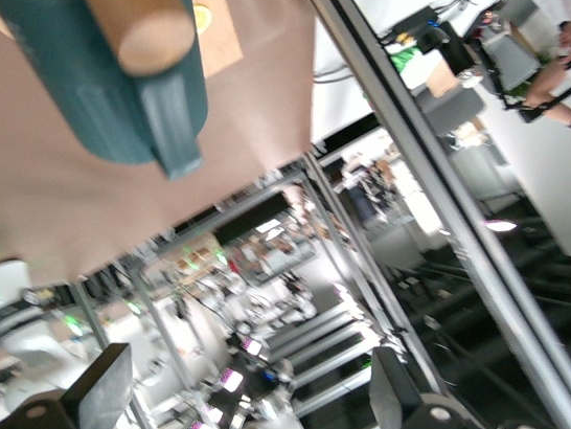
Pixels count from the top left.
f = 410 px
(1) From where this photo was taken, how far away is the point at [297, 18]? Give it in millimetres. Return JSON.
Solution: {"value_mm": 711}
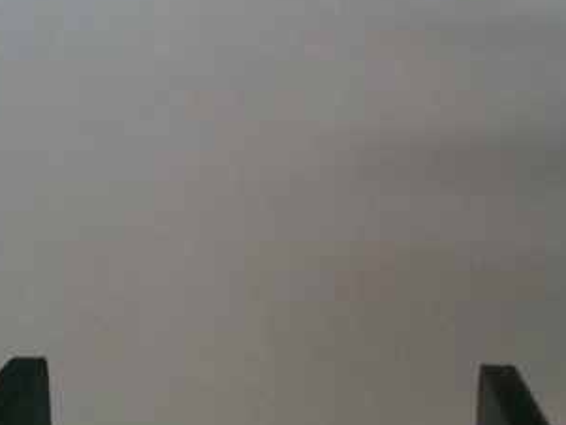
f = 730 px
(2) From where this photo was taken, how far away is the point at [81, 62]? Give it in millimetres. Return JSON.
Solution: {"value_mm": 554}
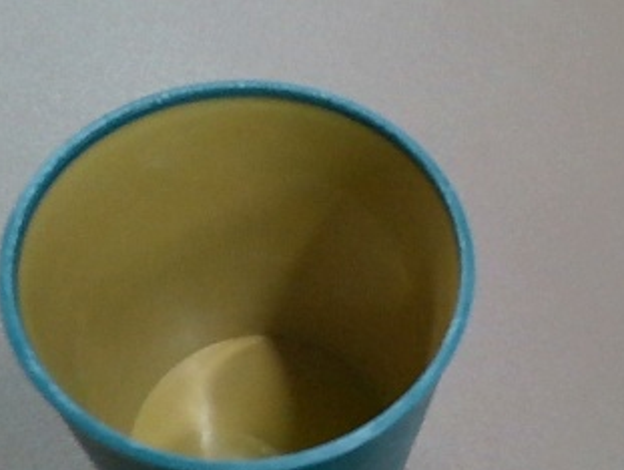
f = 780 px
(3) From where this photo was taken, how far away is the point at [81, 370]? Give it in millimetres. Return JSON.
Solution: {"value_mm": 169}
